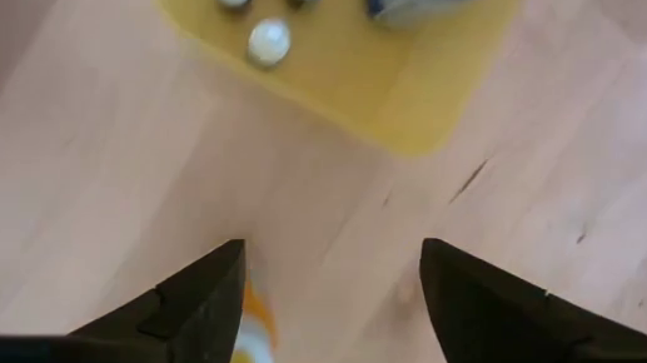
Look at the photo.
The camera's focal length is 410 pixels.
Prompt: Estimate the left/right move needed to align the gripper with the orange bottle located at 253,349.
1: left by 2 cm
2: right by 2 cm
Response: 1

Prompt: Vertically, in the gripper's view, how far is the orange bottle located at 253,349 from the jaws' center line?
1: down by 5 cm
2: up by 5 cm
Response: 1

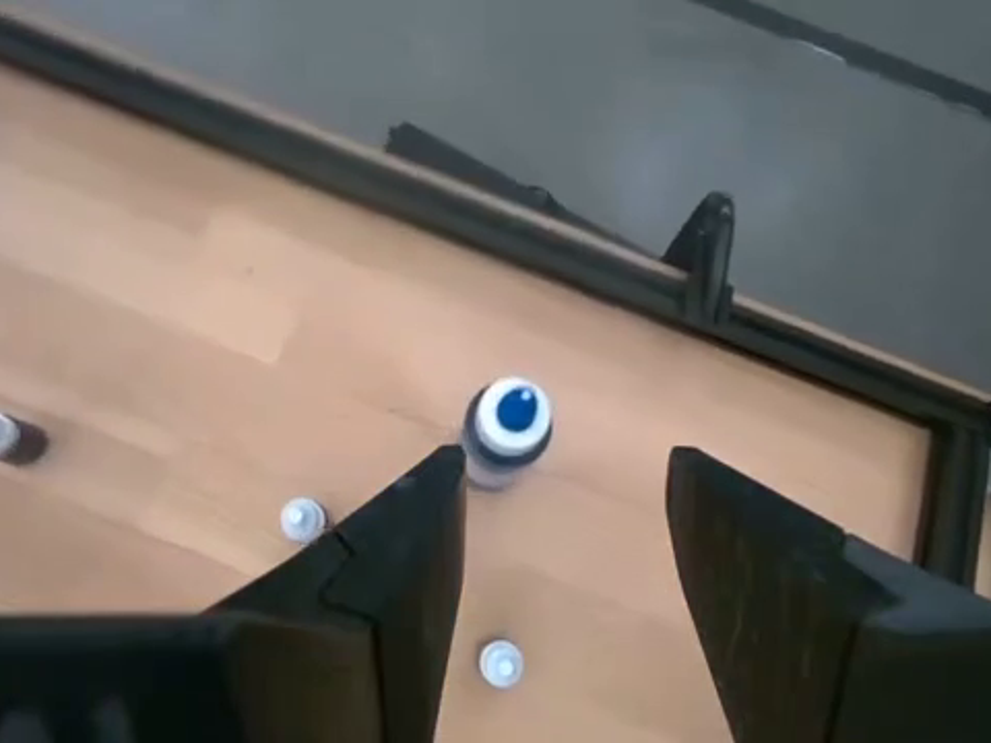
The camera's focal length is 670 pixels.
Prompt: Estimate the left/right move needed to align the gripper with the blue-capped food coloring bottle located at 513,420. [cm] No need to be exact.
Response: Left by 1 cm

